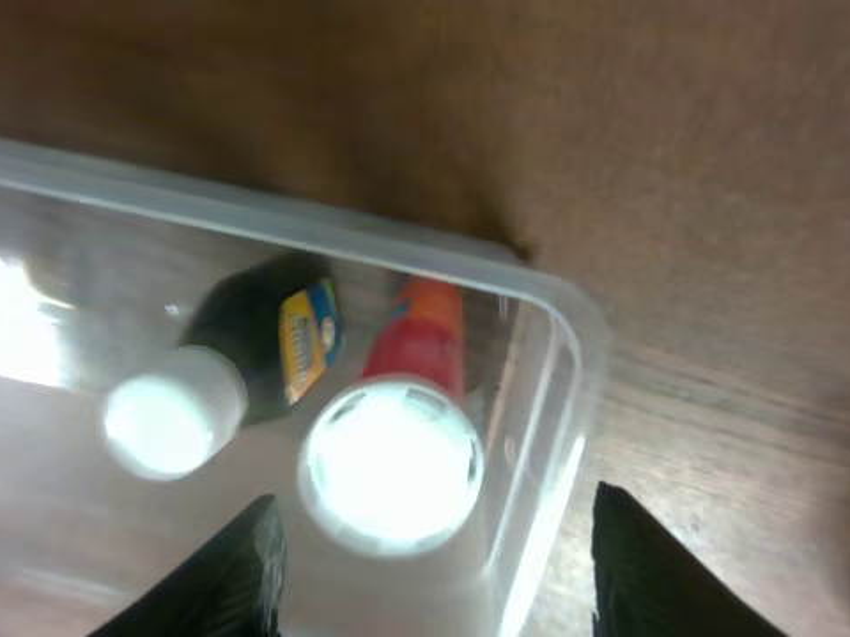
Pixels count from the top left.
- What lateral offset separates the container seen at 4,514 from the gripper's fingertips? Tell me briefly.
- From here, 8.9 inches left.
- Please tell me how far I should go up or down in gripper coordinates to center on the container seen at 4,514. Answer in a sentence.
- Shift 6.2 inches down.
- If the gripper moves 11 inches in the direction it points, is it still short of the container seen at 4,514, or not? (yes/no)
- No
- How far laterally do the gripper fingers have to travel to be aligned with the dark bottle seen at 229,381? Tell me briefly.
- Looks like 2.0 inches left.
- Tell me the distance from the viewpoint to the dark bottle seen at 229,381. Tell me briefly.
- 6.1 inches from the camera.
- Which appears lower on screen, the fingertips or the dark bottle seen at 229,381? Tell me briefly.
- In the picture, the fingertips appear lower than the dark bottle seen at 229,381.
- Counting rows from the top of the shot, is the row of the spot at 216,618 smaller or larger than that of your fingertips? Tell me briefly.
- The row number is larger for the spot at 216,618.
